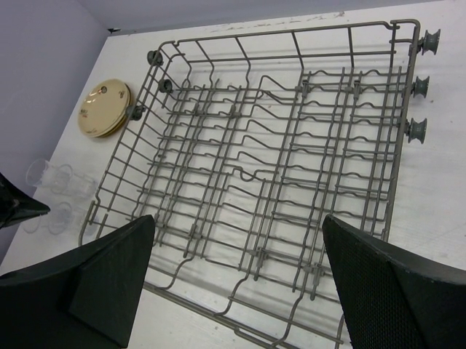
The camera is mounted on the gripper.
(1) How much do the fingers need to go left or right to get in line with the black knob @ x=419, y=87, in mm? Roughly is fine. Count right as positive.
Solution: 246
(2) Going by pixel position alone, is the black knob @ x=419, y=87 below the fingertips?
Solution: no
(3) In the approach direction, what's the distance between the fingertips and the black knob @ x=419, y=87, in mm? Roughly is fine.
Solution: 259
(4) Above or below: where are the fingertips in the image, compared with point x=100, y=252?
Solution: above
